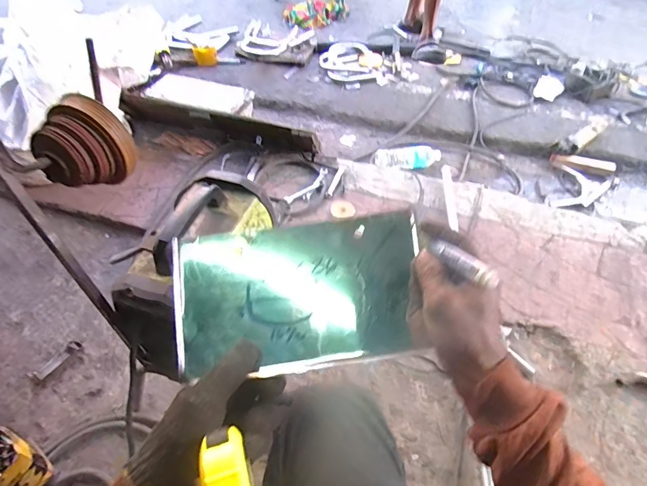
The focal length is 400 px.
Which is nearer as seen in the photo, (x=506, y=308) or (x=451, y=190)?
(x=506, y=308)

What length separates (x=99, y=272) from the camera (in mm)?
1122

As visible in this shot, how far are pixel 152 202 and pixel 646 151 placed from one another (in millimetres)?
1868

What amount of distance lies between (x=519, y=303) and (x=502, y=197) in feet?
1.39

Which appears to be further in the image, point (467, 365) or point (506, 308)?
point (506, 308)

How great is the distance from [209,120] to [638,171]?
5.377ft

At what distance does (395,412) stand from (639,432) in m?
0.50

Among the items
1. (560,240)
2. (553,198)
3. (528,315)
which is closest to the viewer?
(528,315)

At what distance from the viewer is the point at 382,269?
39.2 cm

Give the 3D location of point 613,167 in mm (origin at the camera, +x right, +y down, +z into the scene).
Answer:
(1123, -293, 1555)

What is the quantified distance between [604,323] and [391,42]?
167.8 cm

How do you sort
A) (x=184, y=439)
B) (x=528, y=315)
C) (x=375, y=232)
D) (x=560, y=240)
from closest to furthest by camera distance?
1. (x=184, y=439)
2. (x=375, y=232)
3. (x=528, y=315)
4. (x=560, y=240)

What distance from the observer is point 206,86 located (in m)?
1.72

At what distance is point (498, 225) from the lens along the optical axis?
120.2 centimetres

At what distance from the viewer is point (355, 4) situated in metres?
2.48

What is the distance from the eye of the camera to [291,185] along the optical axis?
1.34m

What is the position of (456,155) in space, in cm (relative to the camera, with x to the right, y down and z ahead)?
(54.5, -35.9, 164.0)

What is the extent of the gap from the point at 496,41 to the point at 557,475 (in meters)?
2.45

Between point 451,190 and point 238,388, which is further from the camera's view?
point 451,190

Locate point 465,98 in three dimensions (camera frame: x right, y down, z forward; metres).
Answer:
(0.644, -0.657, 1.821)

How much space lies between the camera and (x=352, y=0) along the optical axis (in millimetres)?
2527

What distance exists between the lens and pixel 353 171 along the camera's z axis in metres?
1.34

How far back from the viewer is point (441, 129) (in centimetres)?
170.7
